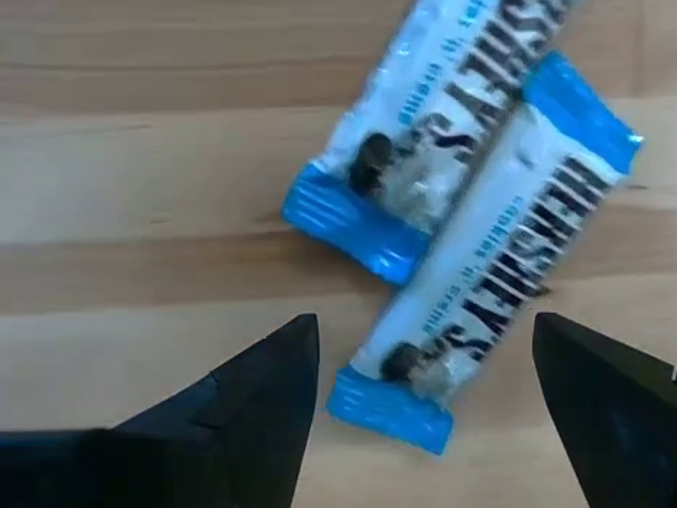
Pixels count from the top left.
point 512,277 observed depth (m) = 0.106
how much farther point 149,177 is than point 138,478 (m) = 0.066
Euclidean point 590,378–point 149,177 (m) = 0.099
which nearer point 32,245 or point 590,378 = point 590,378
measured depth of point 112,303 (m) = 0.118
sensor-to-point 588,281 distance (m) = 0.115
